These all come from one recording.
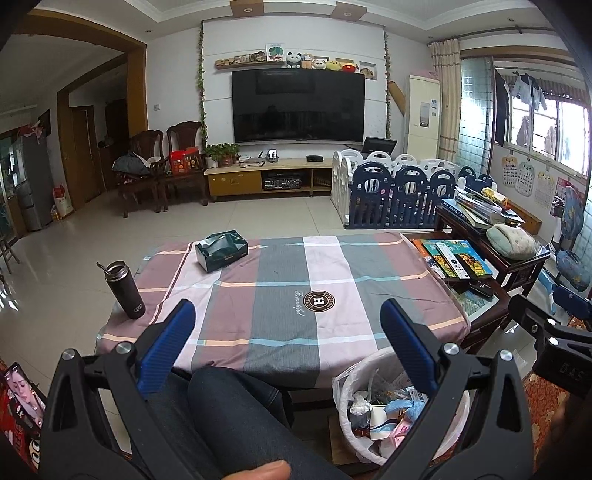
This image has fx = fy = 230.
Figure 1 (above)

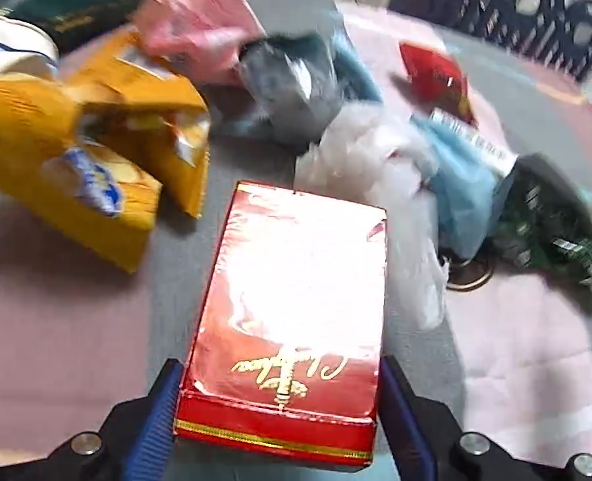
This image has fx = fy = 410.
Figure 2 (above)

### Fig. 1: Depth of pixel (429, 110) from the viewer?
210 centimetres, roughly.

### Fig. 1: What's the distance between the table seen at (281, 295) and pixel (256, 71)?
Around 271 centimetres.

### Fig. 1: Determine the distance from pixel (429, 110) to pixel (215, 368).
Best guess: 317 centimetres.

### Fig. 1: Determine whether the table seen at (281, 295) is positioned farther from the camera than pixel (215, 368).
yep

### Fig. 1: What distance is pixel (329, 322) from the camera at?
51 centimetres or so.

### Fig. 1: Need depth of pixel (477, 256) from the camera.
Looks like 66 centimetres.

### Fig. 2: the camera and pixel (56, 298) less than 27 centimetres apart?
yep

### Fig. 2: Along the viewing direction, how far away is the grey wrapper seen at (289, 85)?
Its depth is about 21 centimetres.

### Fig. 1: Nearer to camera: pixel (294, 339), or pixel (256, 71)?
The closer one is pixel (294, 339).

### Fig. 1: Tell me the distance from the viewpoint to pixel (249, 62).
Pixel (249, 62) sits about 212 centimetres away.

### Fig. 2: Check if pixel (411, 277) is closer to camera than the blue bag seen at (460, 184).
yep

